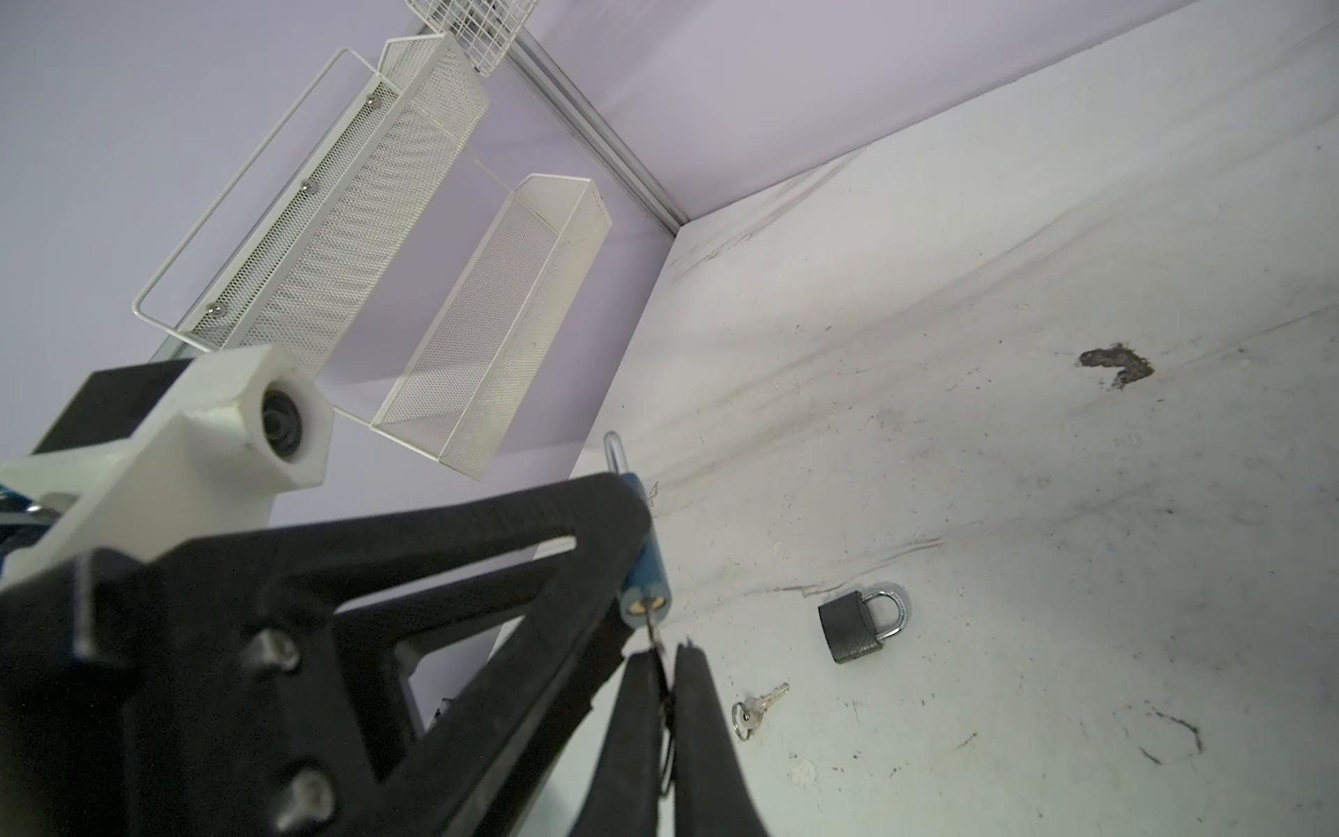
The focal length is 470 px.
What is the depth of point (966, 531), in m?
0.27
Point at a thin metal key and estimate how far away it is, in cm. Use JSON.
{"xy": [746, 713], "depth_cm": 31.2}
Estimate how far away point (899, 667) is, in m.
0.26
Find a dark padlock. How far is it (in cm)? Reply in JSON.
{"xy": [853, 635], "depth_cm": 27.9}
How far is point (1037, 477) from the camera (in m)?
0.26
